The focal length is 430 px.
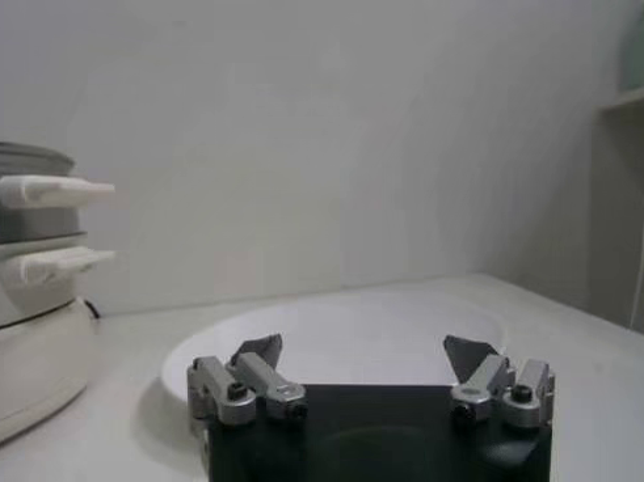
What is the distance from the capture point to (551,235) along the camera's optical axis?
30.50 inches

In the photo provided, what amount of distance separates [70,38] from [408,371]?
0.71m

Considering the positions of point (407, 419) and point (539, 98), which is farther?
point (539, 98)

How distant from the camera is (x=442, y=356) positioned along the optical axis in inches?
15.86

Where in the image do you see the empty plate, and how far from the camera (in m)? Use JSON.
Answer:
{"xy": [353, 325], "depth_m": 0.527}

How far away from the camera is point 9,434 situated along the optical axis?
0.33 m

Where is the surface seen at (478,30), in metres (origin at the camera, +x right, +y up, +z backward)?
(0.269, 0.362, -0.723)

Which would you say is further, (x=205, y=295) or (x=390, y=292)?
(x=205, y=295)

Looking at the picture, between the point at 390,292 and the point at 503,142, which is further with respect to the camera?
the point at 503,142

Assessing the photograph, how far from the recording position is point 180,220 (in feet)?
2.39

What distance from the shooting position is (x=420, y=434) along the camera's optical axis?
0.13 m

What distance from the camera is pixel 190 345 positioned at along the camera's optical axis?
43.4 cm

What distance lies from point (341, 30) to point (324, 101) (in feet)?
0.39

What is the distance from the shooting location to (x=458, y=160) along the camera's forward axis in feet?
2.45

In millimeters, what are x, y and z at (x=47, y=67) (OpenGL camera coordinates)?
(-428, 272, -691)

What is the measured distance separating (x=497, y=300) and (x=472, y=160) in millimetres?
281

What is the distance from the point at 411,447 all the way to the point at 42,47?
810 millimetres

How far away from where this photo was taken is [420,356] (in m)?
0.41
